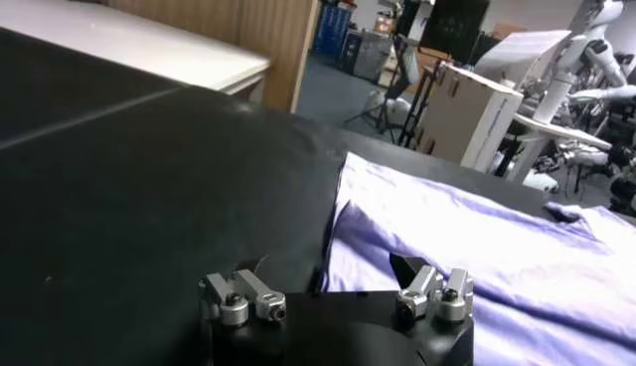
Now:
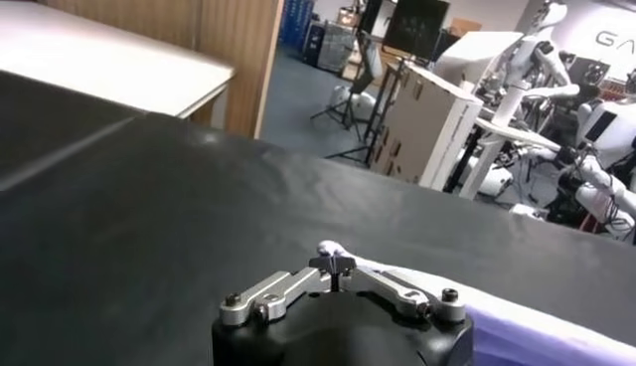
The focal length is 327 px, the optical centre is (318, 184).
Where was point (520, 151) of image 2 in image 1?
[566, 155]
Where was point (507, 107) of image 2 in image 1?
[550, 104]
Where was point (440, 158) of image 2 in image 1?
[476, 153]
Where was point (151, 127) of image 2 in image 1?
[192, 96]
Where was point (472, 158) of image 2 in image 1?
[512, 163]
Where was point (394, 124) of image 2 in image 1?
[428, 123]
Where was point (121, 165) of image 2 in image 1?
[164, 120]
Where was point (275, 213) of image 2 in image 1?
[302, 167]
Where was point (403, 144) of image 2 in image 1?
[437, 142]
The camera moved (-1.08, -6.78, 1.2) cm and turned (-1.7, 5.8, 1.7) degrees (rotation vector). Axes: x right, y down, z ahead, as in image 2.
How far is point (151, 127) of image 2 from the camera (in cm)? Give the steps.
Same point in image 1: (192, 96)
Lens distortion: small
Corrected for the turn = (192, 96) rotated by (1.7, -5.8, -1.7) degrees = (148, 86)
Shift in y = 86 - 127 = -41 px
Pixels from centre = 86 - 184 = -98 px
Depth = (focal length * move down - pixels from centre * move ahead) / shift = (327 * (-6.78) - (-98) * 1.2) / (-41) = (-2217.06 - (-117.6)) / (-41) = -2099.46 / (-41) = 51.2 cm
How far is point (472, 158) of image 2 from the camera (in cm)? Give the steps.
Same point in image 1: (512, 163)
Lens distortion: small
Corrected for the turn = (512, 163) rotated by (1.7, -5.8, -1.7) degrees = (469, 150)
Shift in y = 150 - 158 = -8 px, too small to triangulate
Depth by eye: about 280.6 cm
